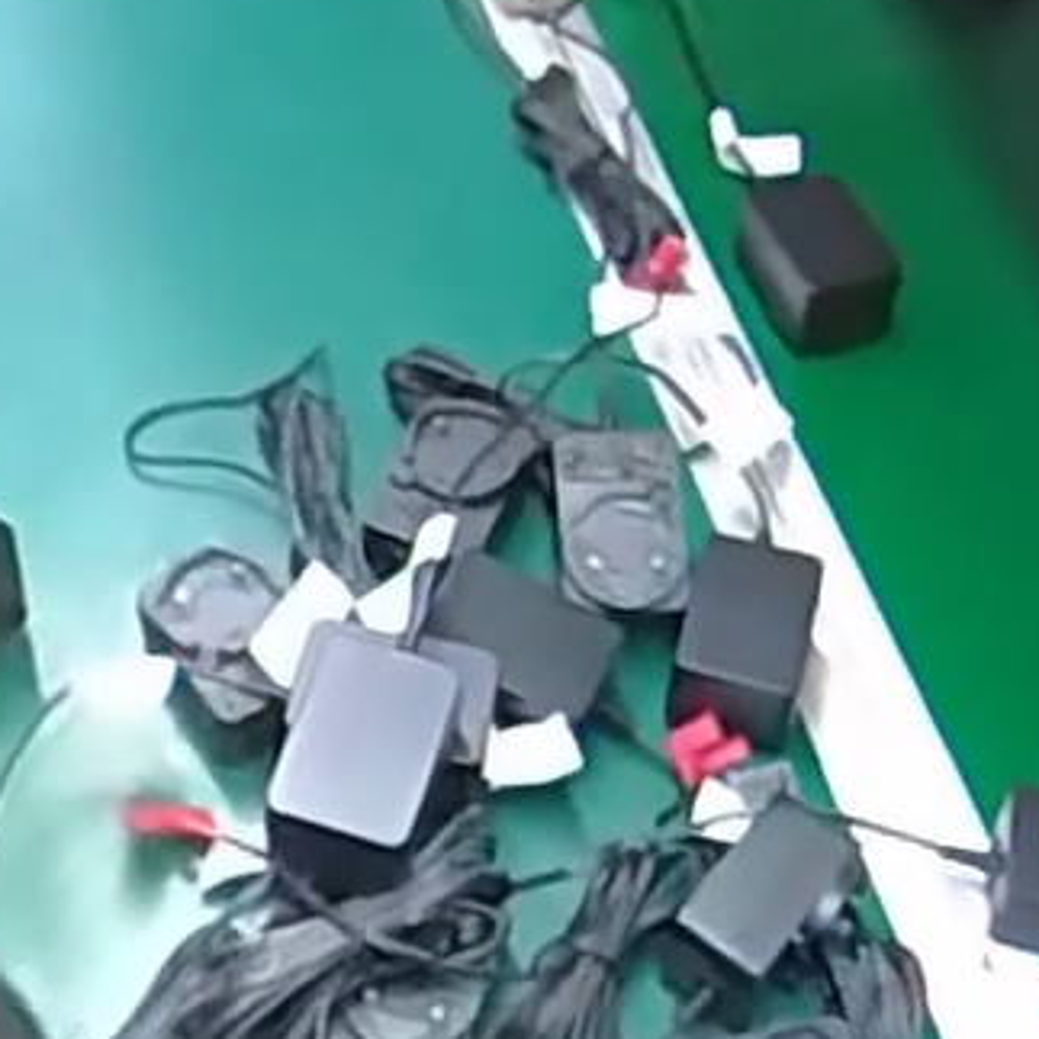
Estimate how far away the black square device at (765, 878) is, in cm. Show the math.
Opposite edges: (839, 818), (704, 954)
True span ≈ 5.5 cm
Apparent span = sqrt((839 - 704)^2 + (954 - 818)^2) = 192 px
Focal length ≈ 1980 px
Depth = focal length * true span / apparent span = 1980 * 5.5 / 192 = 56.7 cm
